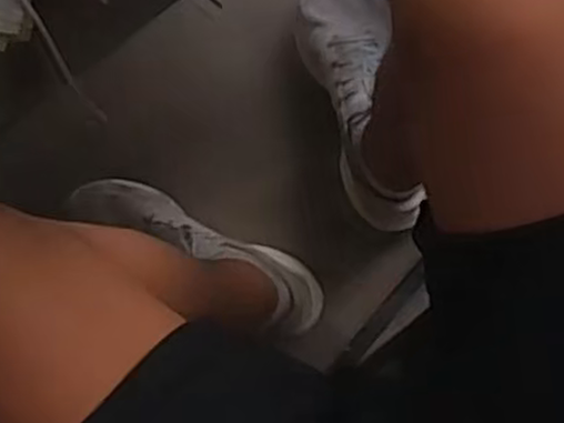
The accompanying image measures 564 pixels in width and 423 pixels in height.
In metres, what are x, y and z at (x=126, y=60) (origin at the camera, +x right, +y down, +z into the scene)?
(-0.169, -0.164, 0.859)

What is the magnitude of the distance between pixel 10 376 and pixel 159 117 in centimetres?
54.7

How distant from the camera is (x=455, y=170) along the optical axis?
14.42 inches

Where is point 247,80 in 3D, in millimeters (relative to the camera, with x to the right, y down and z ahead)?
(-38, -143, 876)

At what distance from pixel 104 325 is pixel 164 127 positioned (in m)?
0.510

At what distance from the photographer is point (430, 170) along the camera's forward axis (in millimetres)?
376

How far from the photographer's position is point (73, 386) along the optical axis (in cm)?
38.6

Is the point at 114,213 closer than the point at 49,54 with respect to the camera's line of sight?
No

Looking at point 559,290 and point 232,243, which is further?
point 232,243

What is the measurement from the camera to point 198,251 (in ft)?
2.547

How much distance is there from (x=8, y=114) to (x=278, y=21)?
31.5cm

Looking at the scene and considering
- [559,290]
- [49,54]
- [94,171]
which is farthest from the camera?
[94,171]

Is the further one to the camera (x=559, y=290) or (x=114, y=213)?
(x=114, y=213)

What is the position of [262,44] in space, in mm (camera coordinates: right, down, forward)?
(-21, -179, 864)

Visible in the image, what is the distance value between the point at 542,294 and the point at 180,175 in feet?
1.727

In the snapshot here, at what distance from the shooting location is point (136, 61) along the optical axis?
86.1 centimetres

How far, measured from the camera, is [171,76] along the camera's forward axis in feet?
2.854

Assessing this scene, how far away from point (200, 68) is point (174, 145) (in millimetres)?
91

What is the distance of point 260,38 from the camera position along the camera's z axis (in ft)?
2.825

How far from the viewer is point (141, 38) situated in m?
0.854

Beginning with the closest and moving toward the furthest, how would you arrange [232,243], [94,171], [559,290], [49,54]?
[559,290], [49,54], [232,243], [94,171]

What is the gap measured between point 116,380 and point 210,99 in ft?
1.719

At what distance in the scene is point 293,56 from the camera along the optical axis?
0.868 meters
